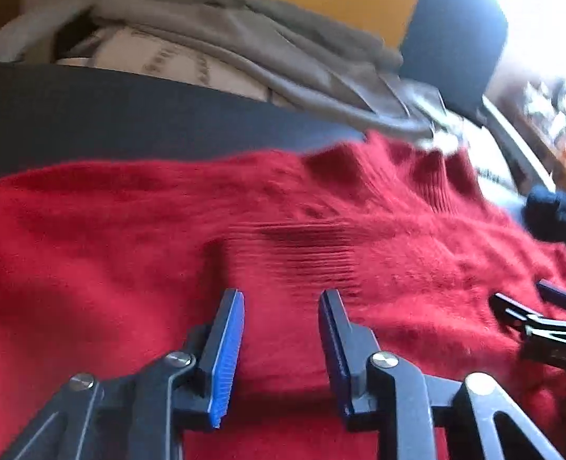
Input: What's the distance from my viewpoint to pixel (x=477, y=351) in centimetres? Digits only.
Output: 16.4
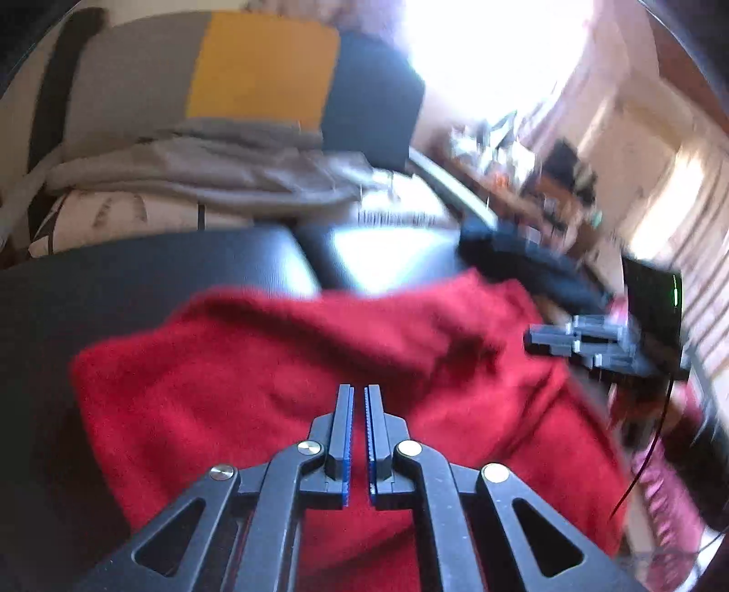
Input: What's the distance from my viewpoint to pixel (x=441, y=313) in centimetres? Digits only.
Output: 23.3
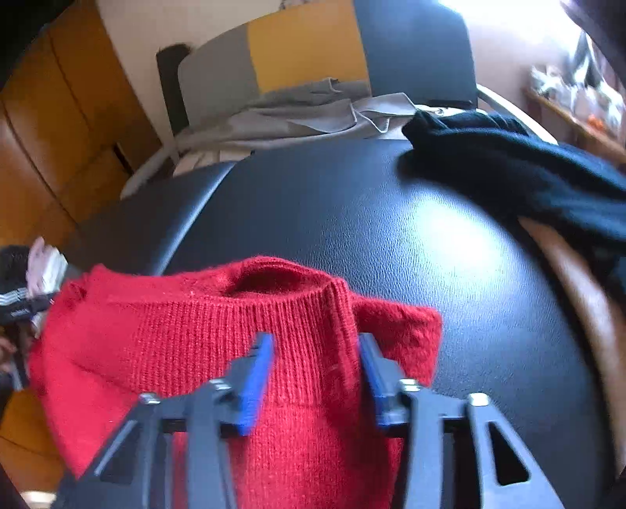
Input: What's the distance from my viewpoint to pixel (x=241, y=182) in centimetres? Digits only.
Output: 30.6
